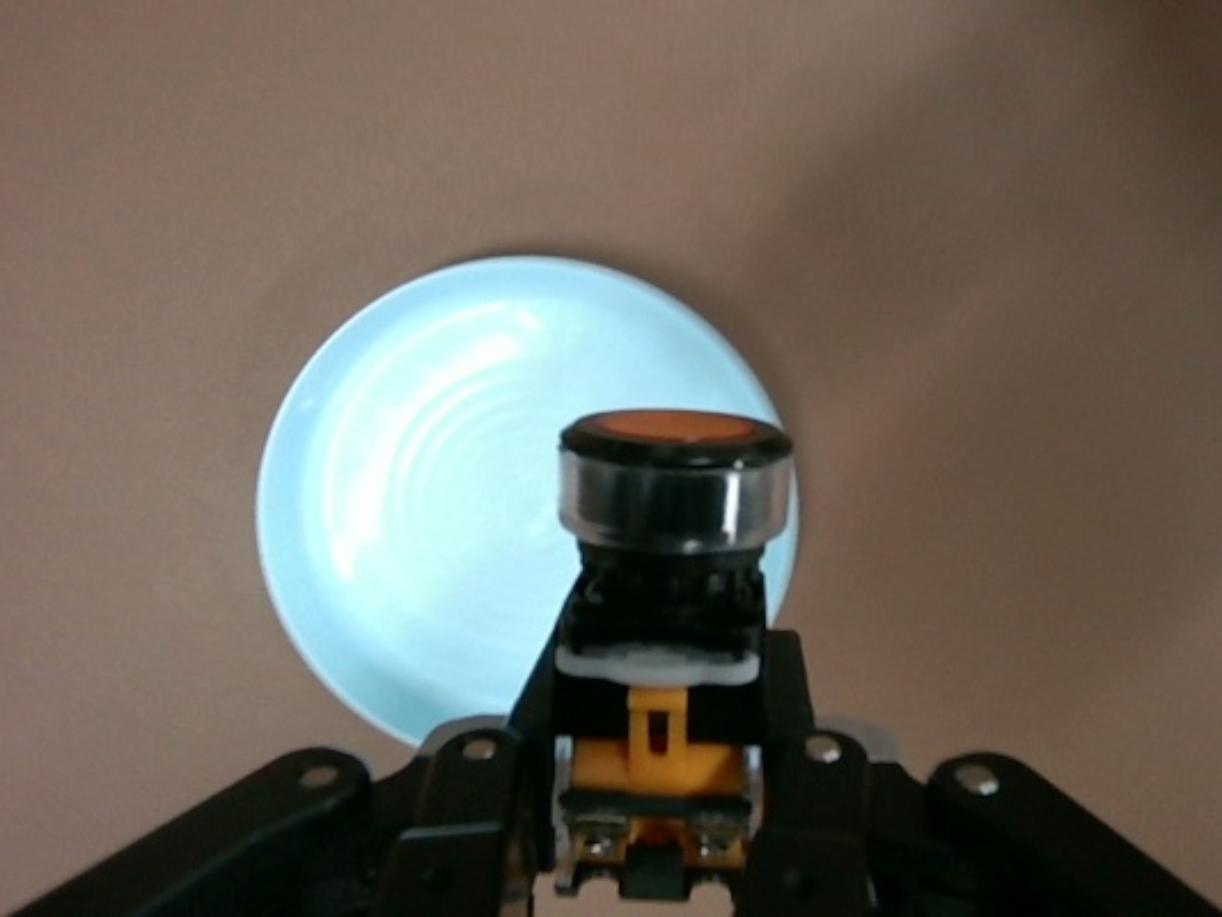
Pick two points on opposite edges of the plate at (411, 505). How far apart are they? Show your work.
Actual size ≈ 17.8 cm
Edge pixels: (299, 652), (645, 282)
Size in the image = √((645 - 299)² + (652 - 282)²) = 507 px
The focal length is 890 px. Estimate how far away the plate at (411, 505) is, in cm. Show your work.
Distance = focal length × actual size / size in the image = 890 × 17.8 / 507 = 31.2 cm
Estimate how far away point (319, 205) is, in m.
0.305
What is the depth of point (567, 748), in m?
0.124
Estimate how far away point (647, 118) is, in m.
0.310
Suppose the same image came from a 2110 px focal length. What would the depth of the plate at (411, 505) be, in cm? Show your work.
Distance = focal length × actual size / size in the image = 2110 × 17.8 / 507 = 74.1 cm
